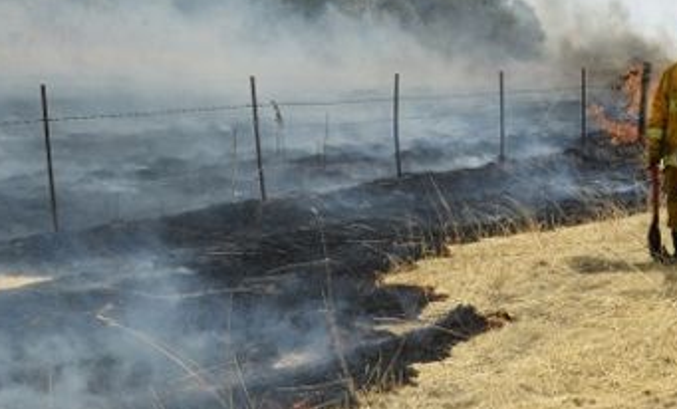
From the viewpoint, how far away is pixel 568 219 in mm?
10321

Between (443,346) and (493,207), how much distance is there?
5.73 metres

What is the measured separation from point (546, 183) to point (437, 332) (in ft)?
24.9

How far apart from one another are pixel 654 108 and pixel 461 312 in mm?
2102

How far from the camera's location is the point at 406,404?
487cm

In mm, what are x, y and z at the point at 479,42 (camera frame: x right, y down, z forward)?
(5727, -6553, 39284)

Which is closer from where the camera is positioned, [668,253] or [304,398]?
[304,398]

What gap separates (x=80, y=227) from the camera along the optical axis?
10.7 meters

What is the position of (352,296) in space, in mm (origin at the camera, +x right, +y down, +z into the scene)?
(104, 688, 7099)

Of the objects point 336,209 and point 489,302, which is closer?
point 489,302

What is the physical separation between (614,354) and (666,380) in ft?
1.47

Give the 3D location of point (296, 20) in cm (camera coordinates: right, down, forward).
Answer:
(-146, -643, 3398)

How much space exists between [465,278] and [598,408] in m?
3.04

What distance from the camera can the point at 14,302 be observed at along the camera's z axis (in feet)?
22.0

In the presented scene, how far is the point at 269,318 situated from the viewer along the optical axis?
6600mm

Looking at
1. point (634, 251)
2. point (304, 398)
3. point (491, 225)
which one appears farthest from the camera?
point (491, 225)

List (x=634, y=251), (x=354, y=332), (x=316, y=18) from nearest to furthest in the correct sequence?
1. (x=354, y=332)
2. (x=634, y=251)
3. (x=316, y=18)

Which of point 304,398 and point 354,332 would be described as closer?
point 304,398

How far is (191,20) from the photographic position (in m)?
30.5

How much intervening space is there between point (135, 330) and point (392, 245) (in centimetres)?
332

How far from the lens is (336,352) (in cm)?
584

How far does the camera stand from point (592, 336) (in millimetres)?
5566

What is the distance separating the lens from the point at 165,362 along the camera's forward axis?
572cm
